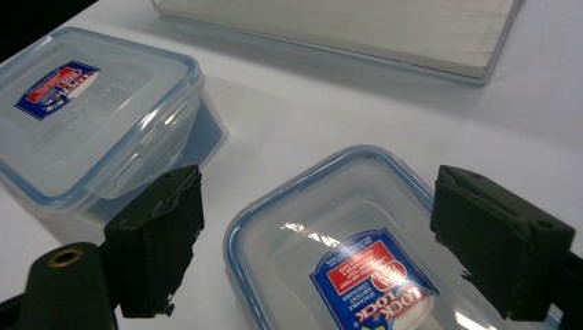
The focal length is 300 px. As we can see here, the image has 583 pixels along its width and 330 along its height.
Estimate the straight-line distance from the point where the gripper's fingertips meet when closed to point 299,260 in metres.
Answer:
0.035

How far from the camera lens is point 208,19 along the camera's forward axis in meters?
0.347

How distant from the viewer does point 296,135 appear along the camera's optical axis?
0.232 m

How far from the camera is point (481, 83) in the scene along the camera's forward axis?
218 millimetres

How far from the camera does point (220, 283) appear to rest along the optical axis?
7.10 inches

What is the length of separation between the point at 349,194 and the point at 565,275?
8.0 cm

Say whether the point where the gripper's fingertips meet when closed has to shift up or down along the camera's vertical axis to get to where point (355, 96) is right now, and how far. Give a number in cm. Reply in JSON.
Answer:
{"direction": "up", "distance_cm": 6.1}

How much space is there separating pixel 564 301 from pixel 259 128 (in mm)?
209

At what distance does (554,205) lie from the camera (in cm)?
16.5

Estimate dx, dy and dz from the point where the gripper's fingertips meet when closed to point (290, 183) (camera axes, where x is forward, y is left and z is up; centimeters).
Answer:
(3.4, 0.9, -0.3)

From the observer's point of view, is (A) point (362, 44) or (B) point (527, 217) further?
(A) point (362, 44)

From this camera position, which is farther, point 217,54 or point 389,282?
point 217,54

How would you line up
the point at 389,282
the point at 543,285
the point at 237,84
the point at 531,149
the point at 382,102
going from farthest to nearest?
the point at 237,84 → the point at 382,102 → the point at 531,149 → the point at 389,282 → the point at 543,285

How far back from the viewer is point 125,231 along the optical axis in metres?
0.063

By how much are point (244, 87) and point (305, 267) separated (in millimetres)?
201

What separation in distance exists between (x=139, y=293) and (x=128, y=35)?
41.5 centimetres

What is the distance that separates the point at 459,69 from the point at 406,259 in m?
0.171

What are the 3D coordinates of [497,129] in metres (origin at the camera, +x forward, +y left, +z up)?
(0.198, -0.137, 0.023)

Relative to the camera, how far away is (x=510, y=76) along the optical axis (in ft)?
0.720

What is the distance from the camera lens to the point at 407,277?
4.33 inches

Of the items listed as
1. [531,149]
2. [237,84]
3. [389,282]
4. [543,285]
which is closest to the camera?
[543,285]

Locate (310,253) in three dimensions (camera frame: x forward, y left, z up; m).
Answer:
(0.123, -0.008, -0.037)

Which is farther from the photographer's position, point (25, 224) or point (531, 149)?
point (25, 224)

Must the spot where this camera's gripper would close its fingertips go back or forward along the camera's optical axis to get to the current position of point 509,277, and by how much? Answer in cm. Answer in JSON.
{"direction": "back", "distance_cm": 4.5}

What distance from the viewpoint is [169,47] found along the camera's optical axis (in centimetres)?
34.7

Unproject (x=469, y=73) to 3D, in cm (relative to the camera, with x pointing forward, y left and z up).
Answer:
(21.8, -13.1, 6.7)

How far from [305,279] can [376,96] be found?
0.166 m
